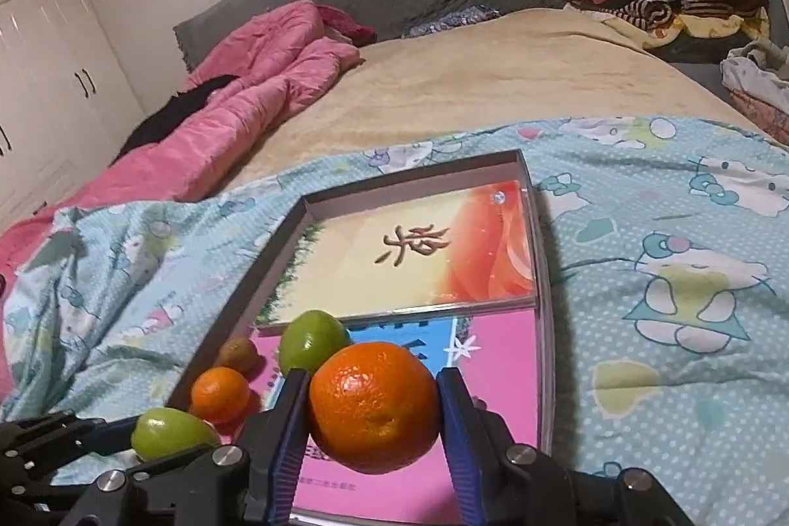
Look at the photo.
**Question:** Tell me if the orange is wider than 1.6 cm.
A: No
B: Yes
**Answer:** B

**Question:** For this image, determine the depth of the orange.
A: 4.7 cm
B: 20.0 cm
C: 9.7 cm
**Answer:** C

